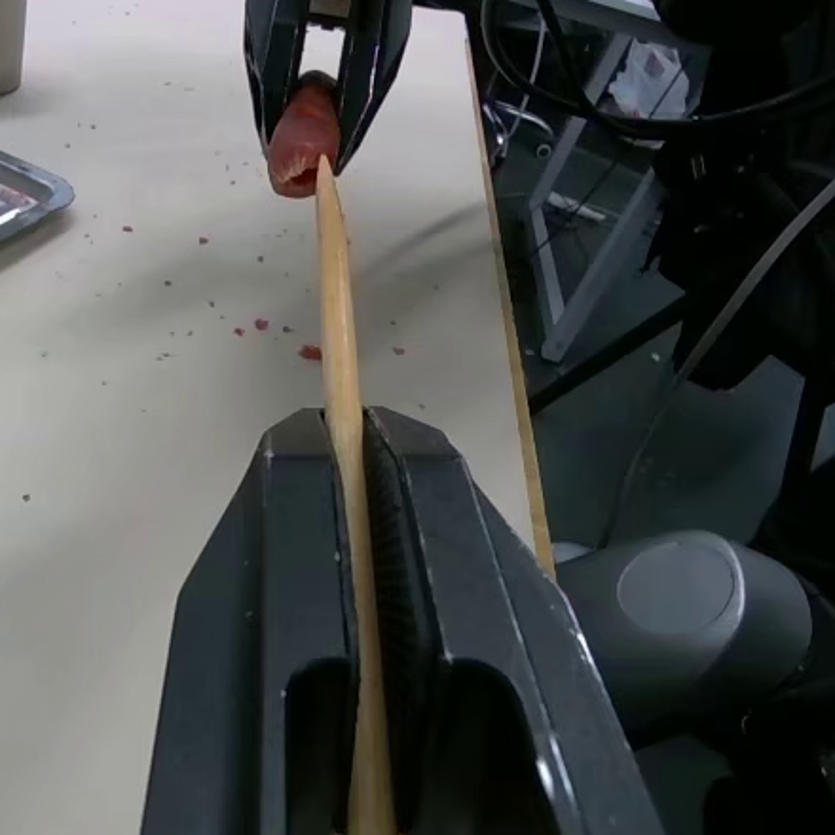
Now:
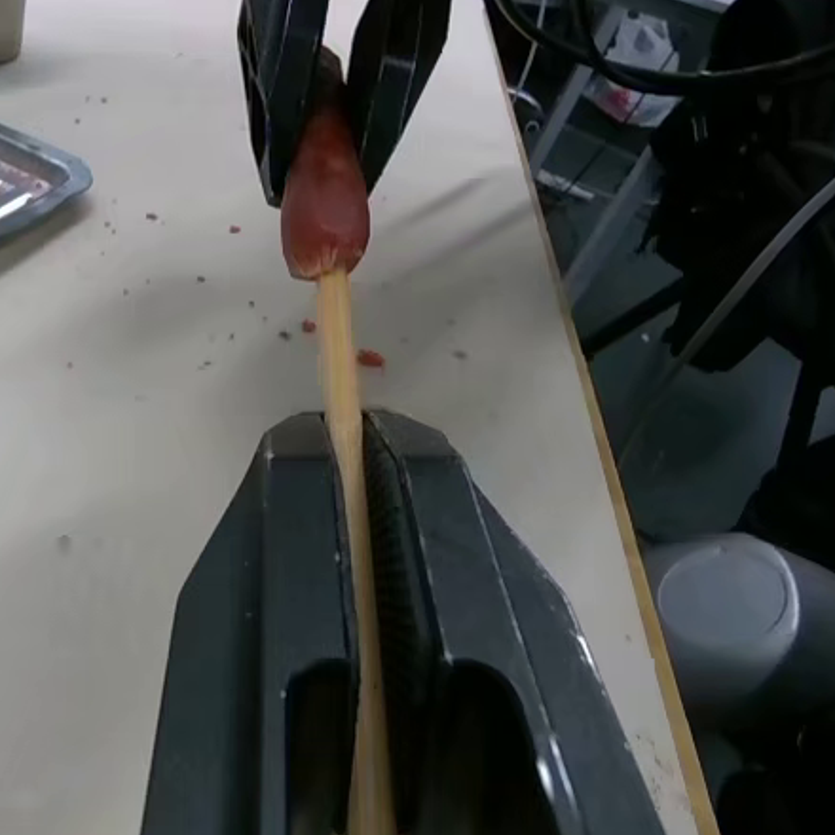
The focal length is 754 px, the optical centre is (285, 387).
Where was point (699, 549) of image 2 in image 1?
[656, 544]
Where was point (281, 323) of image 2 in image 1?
[237, 321]
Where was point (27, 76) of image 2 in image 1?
[25, 107]
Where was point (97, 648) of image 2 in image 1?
[48, 582]
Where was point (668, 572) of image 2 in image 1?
[629, 565]
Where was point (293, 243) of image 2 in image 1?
moved
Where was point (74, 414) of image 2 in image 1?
[44, 395]
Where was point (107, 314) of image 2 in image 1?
[80, 312]
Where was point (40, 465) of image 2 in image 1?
[11, 437]
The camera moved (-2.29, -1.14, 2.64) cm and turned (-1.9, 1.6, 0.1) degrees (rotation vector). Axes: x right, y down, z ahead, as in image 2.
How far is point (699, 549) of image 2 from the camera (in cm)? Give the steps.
In image 1: (656, 544)
Lens distortion: small
With the camera's turn undone = (656, 544) rotated by (1.9, -1.6, -0.1) degrees = (628, 516)
Shift in x = 628 − 699 = -71 px
Pixels from centre = 628 − 285 = 343 px
Depth = (focal length × move right − pixels from centre × move ahead) ÷ shift = (754 × (-2.29) − 343 × 2.64) ÷ (-71) = (-1726.66 − 905.52) ÷ (-71) = -2632.18 ÷ (-71) = 37.1 cm
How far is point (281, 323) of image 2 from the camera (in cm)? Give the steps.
In image 1: (237, 321)
Lens distortion: small
With the camera's turn undone = (237, 321) rotated by (1.9, -1.6, -0.1) degrees = (215, 296)
Shift in x = 215 − 281 = -66 px
Pixels from centre = 215 − 285 = -70 px
Depth = (focal length × move right − pixels from centre × move ahead) ÷ shift = (754 × (-2.29) − (-70) × 2.64) ÷ (-66) = (-1726.66 − (-184.8)) ÷ (-66) = -1541.86 ÷ (-66) = 23.4 cm
